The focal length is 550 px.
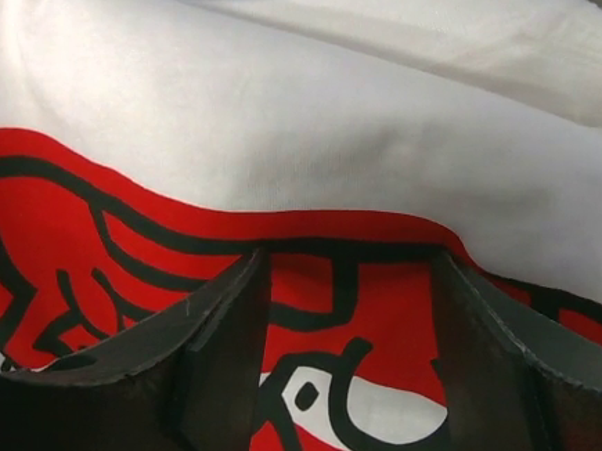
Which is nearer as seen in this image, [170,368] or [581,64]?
[170,368]

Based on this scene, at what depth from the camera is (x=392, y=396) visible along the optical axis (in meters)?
0.162

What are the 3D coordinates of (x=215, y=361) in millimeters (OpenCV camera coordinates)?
(-14, 22, 93)

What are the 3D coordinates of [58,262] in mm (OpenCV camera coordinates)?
(-84, 12, 198)

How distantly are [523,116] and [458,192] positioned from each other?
23mm

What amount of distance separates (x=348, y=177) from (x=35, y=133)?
99mm

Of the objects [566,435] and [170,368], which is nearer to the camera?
[566,435]

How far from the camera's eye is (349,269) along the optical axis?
5.88 inches

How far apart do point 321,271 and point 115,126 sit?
68mm

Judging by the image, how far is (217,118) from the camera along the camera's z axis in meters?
0.137

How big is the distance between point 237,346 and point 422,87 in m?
0.068

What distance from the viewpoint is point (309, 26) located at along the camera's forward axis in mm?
139

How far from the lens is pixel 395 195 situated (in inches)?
5.18

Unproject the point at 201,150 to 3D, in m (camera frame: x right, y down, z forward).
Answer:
(-0.025, -0.019, 0.141)

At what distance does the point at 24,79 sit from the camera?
160 millimetres

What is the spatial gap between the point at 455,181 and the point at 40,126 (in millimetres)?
122

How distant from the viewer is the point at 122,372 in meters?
0.071

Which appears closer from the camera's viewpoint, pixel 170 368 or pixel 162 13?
pixel 170 368

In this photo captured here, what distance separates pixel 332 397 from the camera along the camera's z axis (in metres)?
0.169

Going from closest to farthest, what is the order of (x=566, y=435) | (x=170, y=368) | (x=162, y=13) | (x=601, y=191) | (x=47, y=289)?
(x=566, y=435) < (x=170, y=368) < (x=601, y=191) < (x=162, y=13) < (x=47, y=289)

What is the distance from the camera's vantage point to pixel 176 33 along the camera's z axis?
0.450 feet

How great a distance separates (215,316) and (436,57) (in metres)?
0.080

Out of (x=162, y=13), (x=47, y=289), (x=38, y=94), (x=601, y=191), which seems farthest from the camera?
(x=47, y=289)
